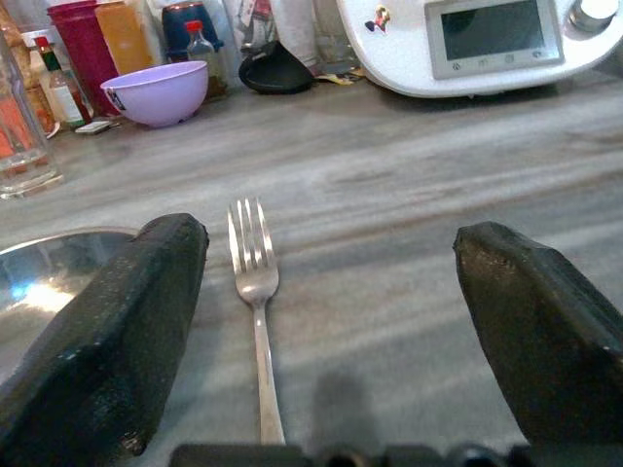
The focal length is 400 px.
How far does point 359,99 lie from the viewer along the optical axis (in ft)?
1.591

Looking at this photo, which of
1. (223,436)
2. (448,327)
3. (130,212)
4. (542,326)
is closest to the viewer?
(542,326)

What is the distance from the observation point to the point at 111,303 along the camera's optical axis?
2.46 inches

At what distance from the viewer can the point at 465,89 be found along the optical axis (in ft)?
1.244

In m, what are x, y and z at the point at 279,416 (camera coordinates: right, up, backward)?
(-0.011, -0.066, -0.136)

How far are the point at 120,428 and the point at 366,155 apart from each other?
294mm

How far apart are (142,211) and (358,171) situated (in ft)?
0.562

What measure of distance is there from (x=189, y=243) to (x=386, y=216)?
6.62 inches

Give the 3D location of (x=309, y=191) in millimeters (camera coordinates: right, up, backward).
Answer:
(-1, 26, -289)

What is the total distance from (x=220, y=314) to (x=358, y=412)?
82mm

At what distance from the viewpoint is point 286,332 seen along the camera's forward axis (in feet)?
0.561

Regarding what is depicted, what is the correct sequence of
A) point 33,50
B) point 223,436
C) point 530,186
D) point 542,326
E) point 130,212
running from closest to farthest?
1. point 542,326
2. point 223,436
3. point 530,186
4. point 130,212
5. point 33,50

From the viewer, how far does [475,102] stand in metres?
0.399

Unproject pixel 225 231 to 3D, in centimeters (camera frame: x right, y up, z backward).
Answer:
(-5.5, -0.3, -25.6)

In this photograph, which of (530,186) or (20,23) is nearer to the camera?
(530,186)

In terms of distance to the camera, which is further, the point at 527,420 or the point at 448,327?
the point at 448,327

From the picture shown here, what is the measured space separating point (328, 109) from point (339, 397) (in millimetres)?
387

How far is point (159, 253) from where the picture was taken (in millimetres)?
75

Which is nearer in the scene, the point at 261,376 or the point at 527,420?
the point at 527,420

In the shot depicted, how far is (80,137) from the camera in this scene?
22.10 inches

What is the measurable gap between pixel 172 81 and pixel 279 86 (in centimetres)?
15.0

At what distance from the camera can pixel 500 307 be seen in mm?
80

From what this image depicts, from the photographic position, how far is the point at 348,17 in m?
0.408
